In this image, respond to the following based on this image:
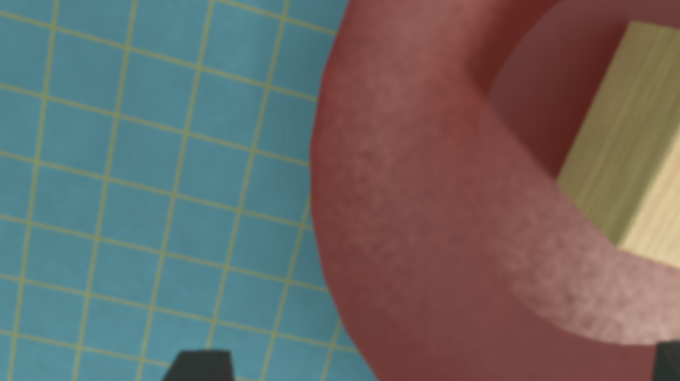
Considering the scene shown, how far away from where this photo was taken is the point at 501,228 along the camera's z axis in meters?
0.194

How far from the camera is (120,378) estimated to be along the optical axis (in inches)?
8.49

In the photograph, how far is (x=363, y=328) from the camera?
7.36 inches

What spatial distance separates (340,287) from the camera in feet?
0.598

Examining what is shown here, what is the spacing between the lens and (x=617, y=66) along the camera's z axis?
0.174m

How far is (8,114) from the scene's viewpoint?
190 mm

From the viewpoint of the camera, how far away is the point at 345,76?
0.543 feet

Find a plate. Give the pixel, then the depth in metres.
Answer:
(521, 72), 0.180 metres
